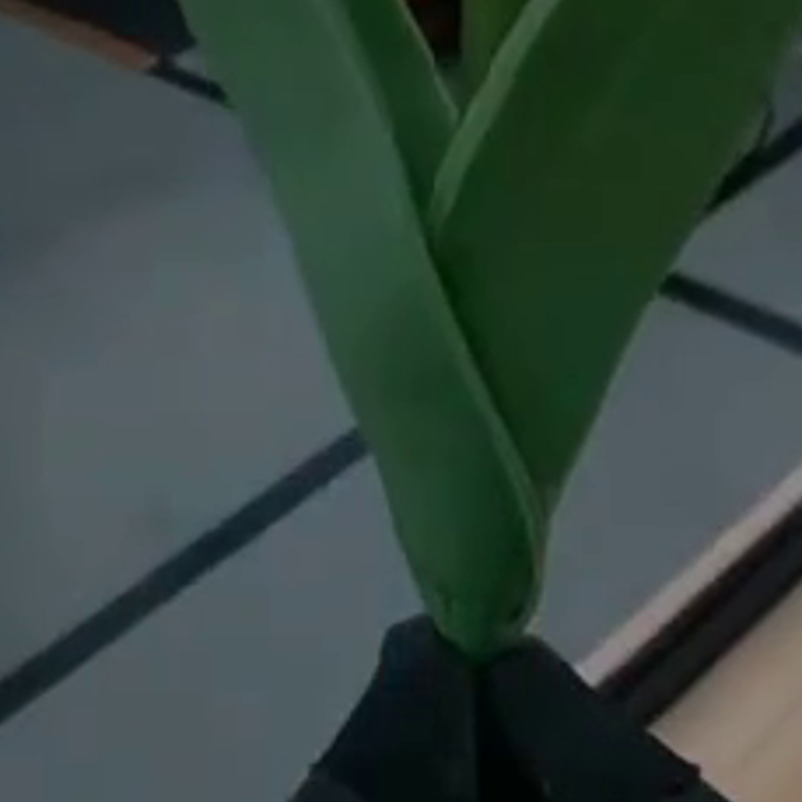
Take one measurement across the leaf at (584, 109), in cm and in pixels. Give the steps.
True size ≈ 2.2 cm
Edges: (498, 63), (717, 181)
Size in the image = √((717 - 498)² + (181 - 63)²) = 249 px
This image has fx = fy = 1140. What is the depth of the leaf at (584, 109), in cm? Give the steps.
Depth = focal length · true size / size in the image = 1140 · 2.2 / 249 = 10.1 cm
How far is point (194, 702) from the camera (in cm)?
159.4
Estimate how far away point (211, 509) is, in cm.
186.7
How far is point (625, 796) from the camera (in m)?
0.072
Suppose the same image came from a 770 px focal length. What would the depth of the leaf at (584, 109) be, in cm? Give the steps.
Depth = focal length · true size / size in the image = 770 · 2.2 / 249 = 6.8 cm
